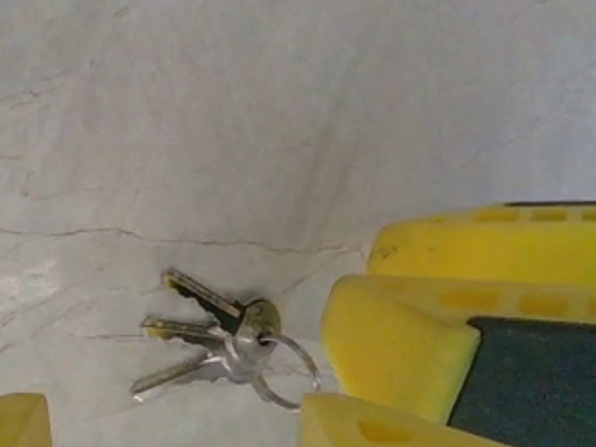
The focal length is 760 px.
In terms of distance to the camera, which is greater: the point at (349,209) or the point at (165,221)? Tell me briefly. The point at (349,209), I'd say.
Estimate the camera's range to the point at (186,140). Tell me briefly. The point at (186,140) sits about 0.165 meters away.
Based on this photo, what's the distance between the point at (357,91) and the point at (577,306)? Tell me briefly. My estimate is 0.083 meters.
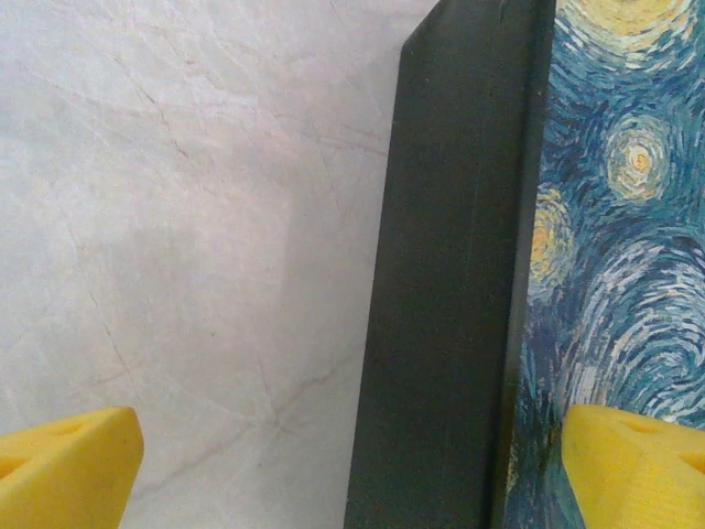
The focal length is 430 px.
In terms of distance to the camera, which is greater: the point at (693,278) or the point at (38,76)? Tell me briefly. The point at (38,76), I'd say.
Estimate the camera's range to the point at (245,508). Tell me briefly. The point at (245,508) sits about 0.150 meters away.
Based on this photo, what's the distance between the point at (73,237) and the point at (38,76)? Tell me briefly. My estimate is 0.047 meters.
